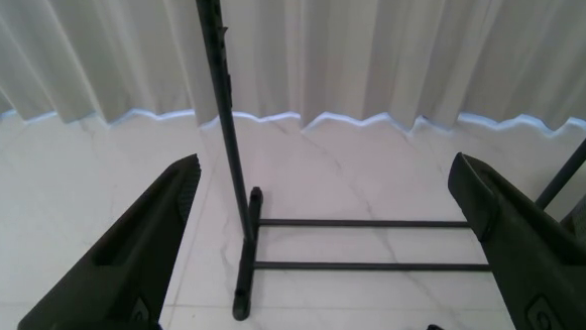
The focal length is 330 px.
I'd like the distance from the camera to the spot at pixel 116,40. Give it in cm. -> Its depth is about 119.6 centimeters.
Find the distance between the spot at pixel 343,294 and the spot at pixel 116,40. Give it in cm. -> It's about 116.1 centimeters.
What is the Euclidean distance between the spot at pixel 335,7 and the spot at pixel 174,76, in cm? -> Roughly 64.5 centimeters in a straight line.
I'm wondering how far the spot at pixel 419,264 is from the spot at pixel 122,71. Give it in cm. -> Roughly 125.7 centimeters in a straight line.
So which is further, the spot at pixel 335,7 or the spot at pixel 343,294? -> The spot at pixel 335,7 sits farther back.
